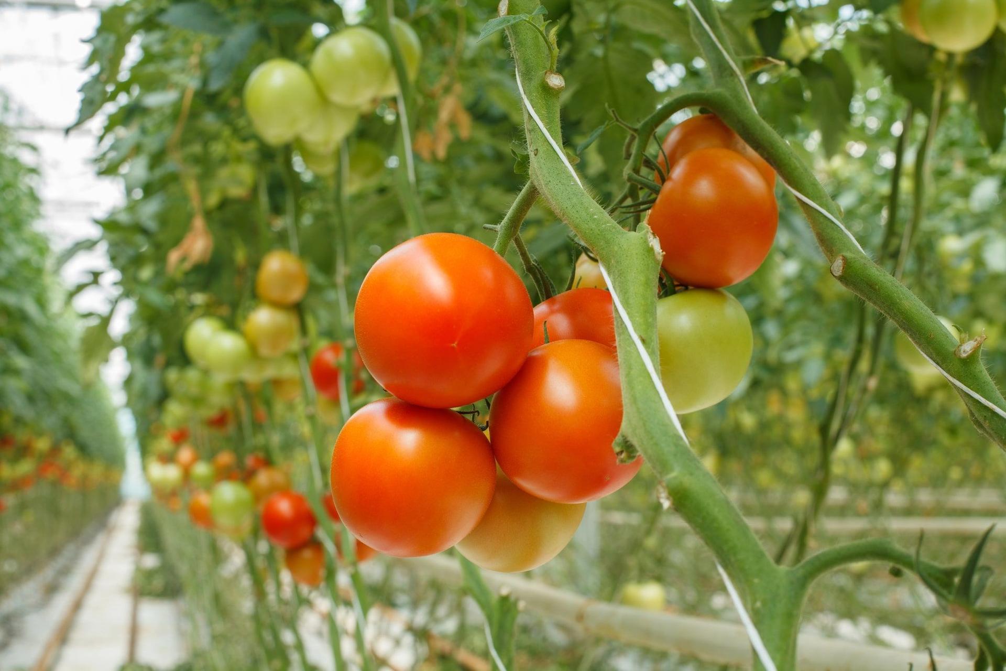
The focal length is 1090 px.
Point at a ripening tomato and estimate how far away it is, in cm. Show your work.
Location: (441, 321)
Edge pixels: (357, 315), (532, 324)
Apparent size = sqrt((532 - 357)**2 + (324 - 315)**2) = 175 px
Real size ~ 7.3 cm
Distance = focal length * real size / apparent size = 1090 * 7.3 / 175 = 45.5 cm
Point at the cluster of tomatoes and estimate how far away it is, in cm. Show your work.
Location: (327, 90)
Edge pixels: (259, 133), (417, 36)
Apparent size = sqrt((417 - 259)**2 + (133 - 36)**2) = 185 px
Real size ~ 17.0 cm
Distance = focal length * real size / apparent size = 1090 * 17.0 / 185 = 100.2 cm
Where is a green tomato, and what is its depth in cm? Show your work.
Location: (702, 347)
Edge pixels: (697, 410), (706, 289)
Apparent size = sqrt((706 - 697)**2 + (410 - 289)**2) = 121 px
Real size ~ 5.5 cm
Distance = focal length * real size / apparent size = 1090 * 5.5 / 121 = 49.5 cm
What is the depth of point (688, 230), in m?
0.502
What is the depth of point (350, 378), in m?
1.006
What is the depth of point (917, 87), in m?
0.904
